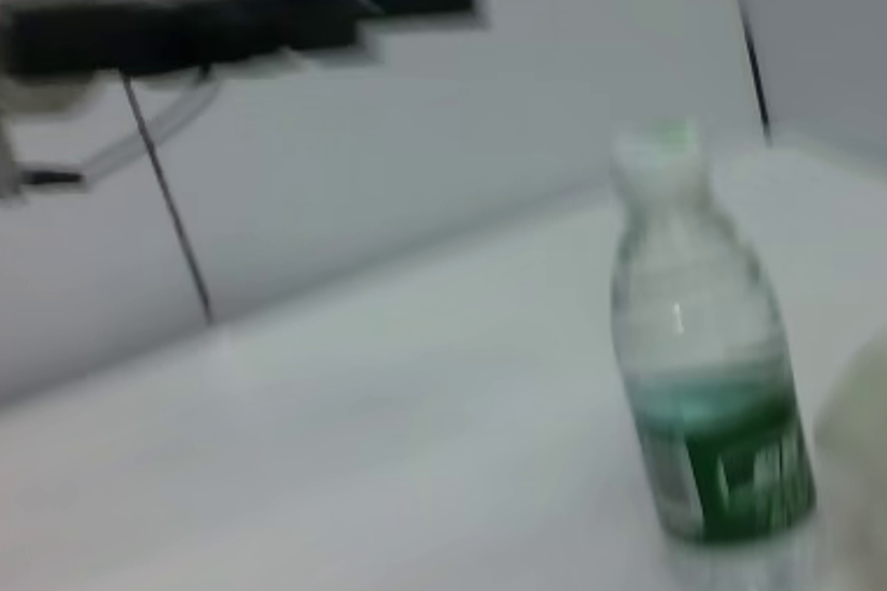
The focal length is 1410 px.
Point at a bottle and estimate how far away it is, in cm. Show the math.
Pixel: (699, 330)
Edge pixels: (627, 388), (785, 347)
Apparent size = sqrt((785 - 627)^2 + (388 - 347)^2) = 163 px
Real size: about 5.7 cm
Depth = focal length * real size / apparent size = 1410 * 5.7 / 163 = 49.3 cm
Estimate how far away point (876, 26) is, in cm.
84.4
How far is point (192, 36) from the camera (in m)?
0.447
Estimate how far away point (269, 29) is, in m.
0.448
